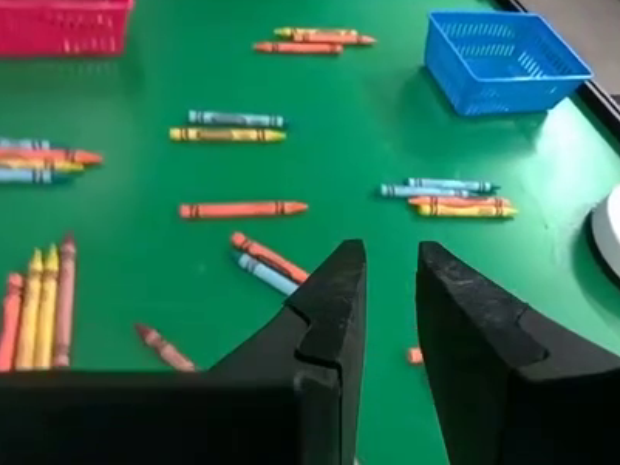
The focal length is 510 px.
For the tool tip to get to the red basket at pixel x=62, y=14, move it 9 in left, 2 in up and 13 in forward.
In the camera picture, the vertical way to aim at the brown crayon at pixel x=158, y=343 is down.
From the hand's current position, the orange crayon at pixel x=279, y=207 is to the left.
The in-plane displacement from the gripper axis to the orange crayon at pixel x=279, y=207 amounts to 3 in left and 4 in down.
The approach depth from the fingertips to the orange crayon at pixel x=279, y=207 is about 10 in.
